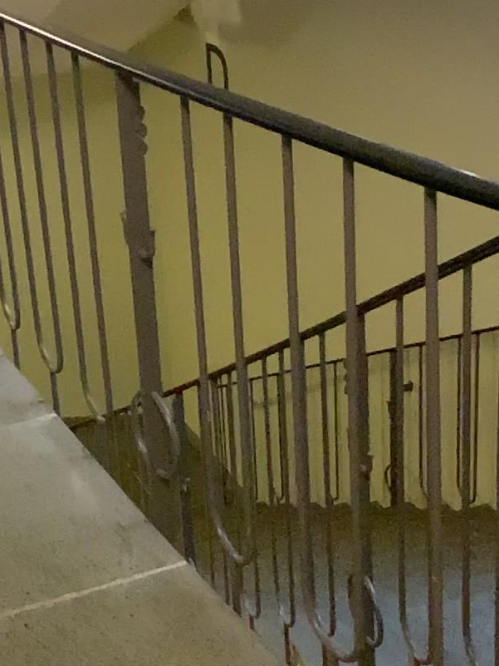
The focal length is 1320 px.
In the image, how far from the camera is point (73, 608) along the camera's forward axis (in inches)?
91.5

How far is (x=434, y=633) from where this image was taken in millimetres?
2442

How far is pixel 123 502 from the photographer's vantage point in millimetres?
2673

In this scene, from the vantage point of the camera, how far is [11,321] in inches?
123

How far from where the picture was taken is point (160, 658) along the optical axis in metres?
2.20

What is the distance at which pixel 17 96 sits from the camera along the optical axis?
285cm
